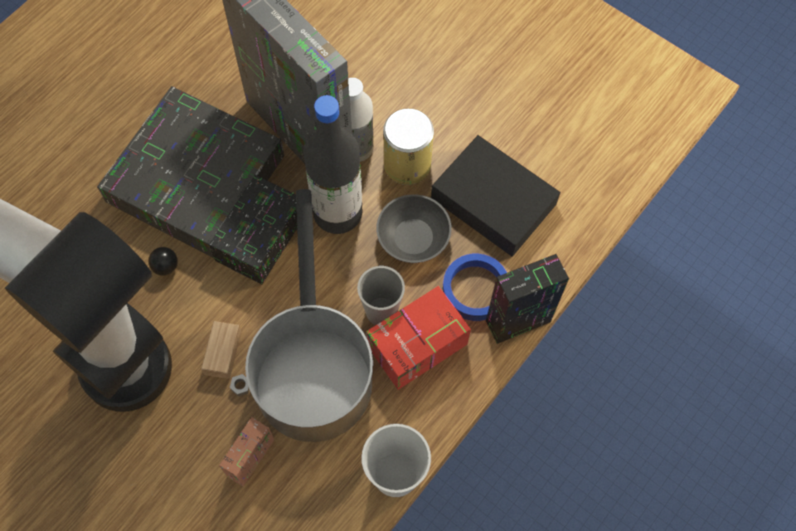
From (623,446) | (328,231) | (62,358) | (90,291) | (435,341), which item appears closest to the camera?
(90,291)

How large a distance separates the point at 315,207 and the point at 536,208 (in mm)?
328

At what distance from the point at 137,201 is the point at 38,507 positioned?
1.481 feet

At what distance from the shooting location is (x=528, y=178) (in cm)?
153.8

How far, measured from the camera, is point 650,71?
1.67m

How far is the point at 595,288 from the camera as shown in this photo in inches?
95.53

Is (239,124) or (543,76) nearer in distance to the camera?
(239,124)

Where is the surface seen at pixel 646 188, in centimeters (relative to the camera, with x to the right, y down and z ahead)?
(38.4, -11.9, 158.1)

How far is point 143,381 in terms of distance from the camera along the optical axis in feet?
4.65

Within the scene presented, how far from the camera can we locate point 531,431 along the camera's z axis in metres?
2.29

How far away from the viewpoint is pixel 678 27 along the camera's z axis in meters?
2.72

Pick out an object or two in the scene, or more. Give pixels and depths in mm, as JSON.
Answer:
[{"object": "box", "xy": [418, 337], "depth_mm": 1414}]

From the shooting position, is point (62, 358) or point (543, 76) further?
point (543, 76)

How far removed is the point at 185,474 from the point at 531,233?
611mm

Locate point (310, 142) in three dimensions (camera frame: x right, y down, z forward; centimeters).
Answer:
(-11.7, -16.5, 136.6)

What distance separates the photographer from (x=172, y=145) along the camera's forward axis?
1.54m

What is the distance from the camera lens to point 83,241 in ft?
3.28

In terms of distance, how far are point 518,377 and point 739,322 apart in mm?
541
